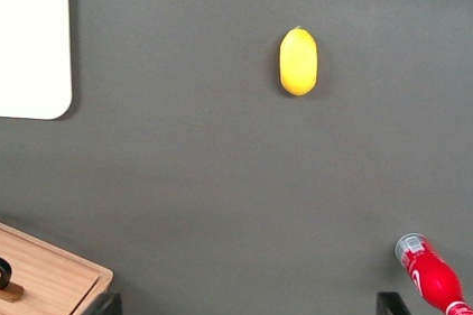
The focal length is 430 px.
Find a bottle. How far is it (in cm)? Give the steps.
Position in the image: (437, 283)
Opposite edges: (422, 296), (453, 270)
Size in the image = √((453 − 422)² + (296 − 270)²) = 40 px
Real size ≈ 5.2 cm
Depth = focal length × real size / size in the image = 430 × 5.2 / 40 = 55.9 cm
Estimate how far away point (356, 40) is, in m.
0.58
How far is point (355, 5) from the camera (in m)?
0.57
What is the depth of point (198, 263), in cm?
63.8
